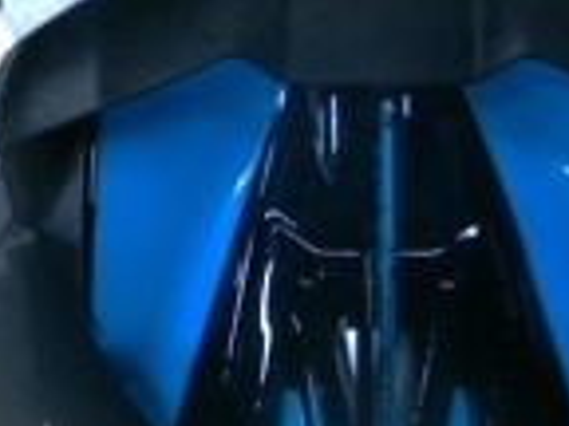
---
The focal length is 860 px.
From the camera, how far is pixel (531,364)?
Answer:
7.5 cm
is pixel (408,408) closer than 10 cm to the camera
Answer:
yes
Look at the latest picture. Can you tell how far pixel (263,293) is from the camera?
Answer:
7.6 cm
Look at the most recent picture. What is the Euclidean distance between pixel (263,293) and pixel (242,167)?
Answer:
1.1 cm
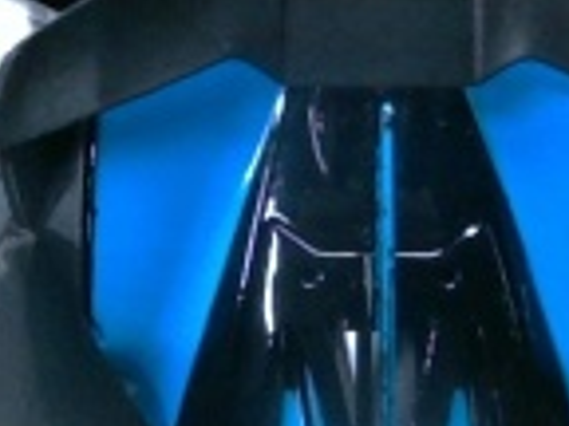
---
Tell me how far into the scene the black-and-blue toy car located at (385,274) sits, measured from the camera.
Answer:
7.4 cm
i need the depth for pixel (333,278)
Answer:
7.4 cm
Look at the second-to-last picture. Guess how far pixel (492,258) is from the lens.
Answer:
7.4 cm
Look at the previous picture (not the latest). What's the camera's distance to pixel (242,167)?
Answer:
7.4 cm
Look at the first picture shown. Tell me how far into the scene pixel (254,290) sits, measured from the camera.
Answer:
7.6 cm
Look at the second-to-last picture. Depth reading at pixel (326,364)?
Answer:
7.6 cm
